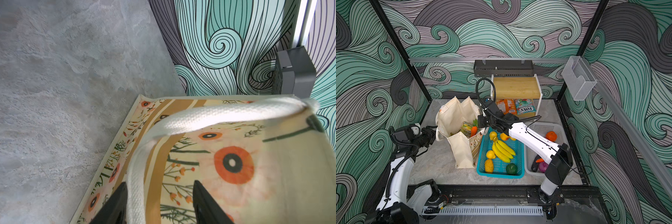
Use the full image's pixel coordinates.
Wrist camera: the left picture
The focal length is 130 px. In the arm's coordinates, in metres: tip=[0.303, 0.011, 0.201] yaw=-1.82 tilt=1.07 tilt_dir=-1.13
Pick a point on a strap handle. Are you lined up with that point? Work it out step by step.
Strap handle: pixel (216, 116)
Spot straight below the gripper: (61, 157)
Gap right in the image ≈ 0.016 m
Gap up in the image ≈ 0.050 m
Image right, in the arm's axes = (cos(yaw), sin(yaw)) = (cos(-1.82), sin(-1.82)) = (-0.247, -0.969)
Image up, in the arm's axes = (-sin(yaw), cos(yaw)) = (0.969, -0.247)
Move = gap right × image right + gap up × image up = 0.016 × (-0.247, -0.969) + 0.050 × (0.969, -0.247) = (0.044, -0.028) m
New position = tip + move = (0.303, 0.011) + (0.044, -0.028) = (0.347, -0.017) m
Length of the move = √(0.044² + (-0.028)²) = 0.052 m
Lined up (within 0.02 m)? 0.052 ≥ 0.02, so no
